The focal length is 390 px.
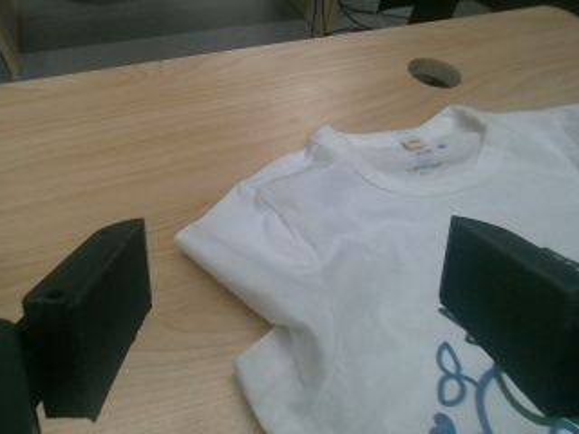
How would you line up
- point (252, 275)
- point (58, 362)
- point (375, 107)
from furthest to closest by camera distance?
point (375, 107) > point (252, 275) > point (58, 362)

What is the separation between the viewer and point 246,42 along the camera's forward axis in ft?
4.55

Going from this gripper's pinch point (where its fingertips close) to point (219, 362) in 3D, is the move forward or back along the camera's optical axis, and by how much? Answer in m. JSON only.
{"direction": "forward", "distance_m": 0.070}

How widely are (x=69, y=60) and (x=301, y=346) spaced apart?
1.36 m

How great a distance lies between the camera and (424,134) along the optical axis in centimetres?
31.0

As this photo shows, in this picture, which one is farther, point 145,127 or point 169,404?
point 145,127

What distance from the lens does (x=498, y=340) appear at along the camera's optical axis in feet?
0.28

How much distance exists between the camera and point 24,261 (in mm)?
200

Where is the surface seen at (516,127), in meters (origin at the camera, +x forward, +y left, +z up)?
(0.321, -0.175, 0.070)

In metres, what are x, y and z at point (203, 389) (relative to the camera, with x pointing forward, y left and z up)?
(0.175, 0.039, -0.079)

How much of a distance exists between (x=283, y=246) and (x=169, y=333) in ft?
0.26

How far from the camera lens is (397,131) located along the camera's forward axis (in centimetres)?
30.9

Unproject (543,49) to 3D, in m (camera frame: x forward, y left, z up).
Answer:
(0.429, -0.261, 0.173)

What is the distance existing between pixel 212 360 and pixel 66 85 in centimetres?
25.0

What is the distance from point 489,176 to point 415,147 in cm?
5.4

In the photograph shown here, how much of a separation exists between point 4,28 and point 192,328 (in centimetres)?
135.4

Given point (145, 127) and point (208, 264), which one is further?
point (145, 127)

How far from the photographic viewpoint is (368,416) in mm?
180

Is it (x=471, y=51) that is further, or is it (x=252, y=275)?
(x=471, y=51)

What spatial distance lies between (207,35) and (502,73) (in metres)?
1.23

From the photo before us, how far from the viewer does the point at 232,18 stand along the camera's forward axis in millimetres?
1475

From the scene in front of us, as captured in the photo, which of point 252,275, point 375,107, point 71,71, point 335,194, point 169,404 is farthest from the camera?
point 71,71

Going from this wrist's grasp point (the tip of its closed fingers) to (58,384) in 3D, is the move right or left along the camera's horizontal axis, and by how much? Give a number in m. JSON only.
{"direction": "left", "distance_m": 0.038}

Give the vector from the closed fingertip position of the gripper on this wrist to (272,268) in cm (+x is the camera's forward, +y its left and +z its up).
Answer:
(9.7, 0.9, -2.0)

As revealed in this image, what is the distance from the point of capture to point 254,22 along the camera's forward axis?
1483mm

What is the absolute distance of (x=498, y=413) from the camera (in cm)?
19.0

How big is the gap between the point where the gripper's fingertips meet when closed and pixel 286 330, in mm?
88
